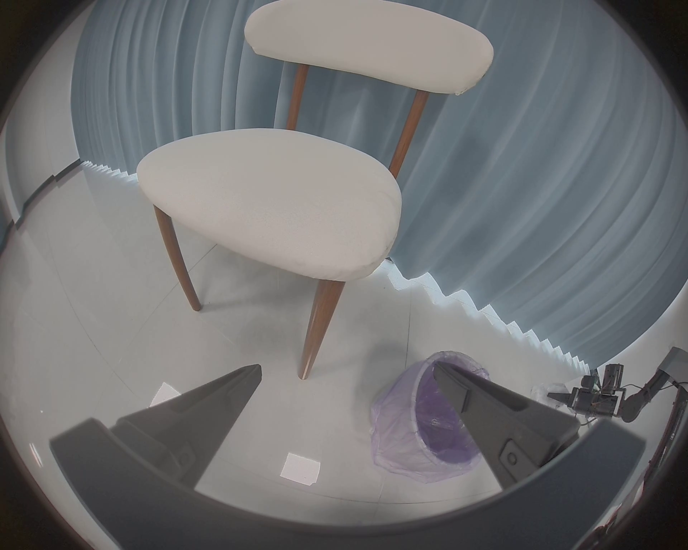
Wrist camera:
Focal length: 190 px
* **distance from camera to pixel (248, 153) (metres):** 0.214
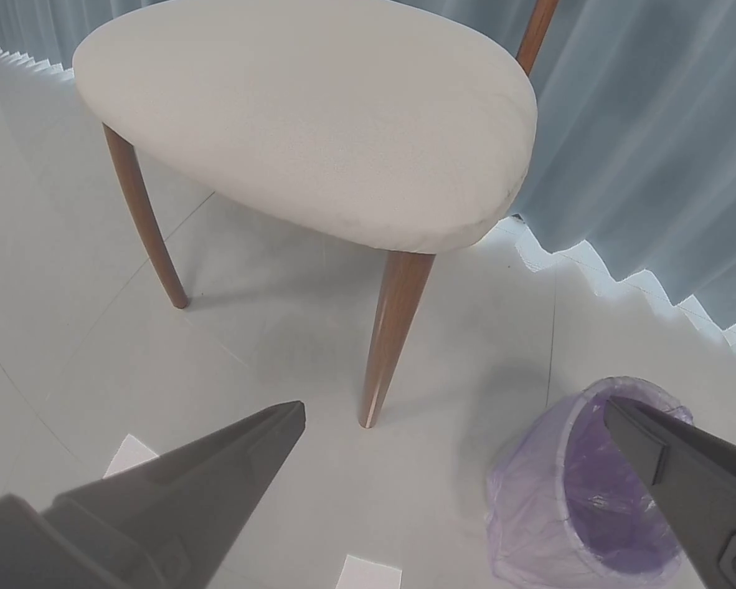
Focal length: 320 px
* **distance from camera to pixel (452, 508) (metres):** 0.461
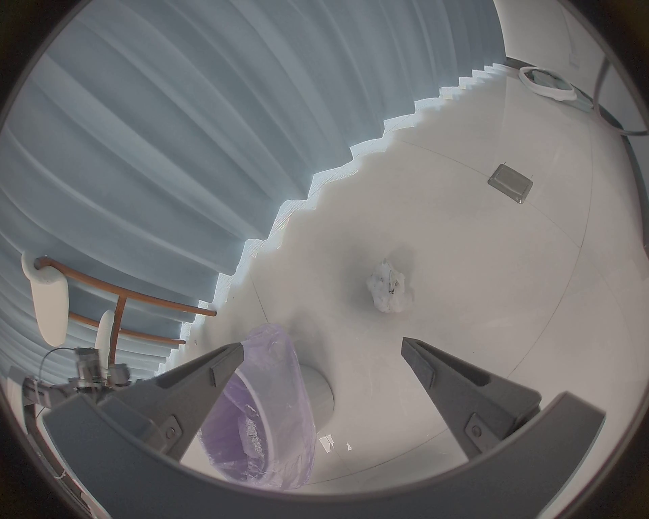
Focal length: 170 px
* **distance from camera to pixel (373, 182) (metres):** 0.556
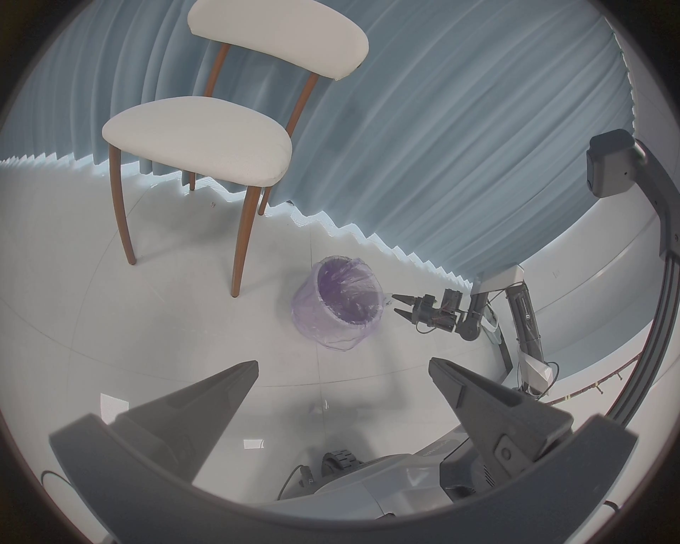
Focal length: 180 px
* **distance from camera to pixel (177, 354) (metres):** 0.408
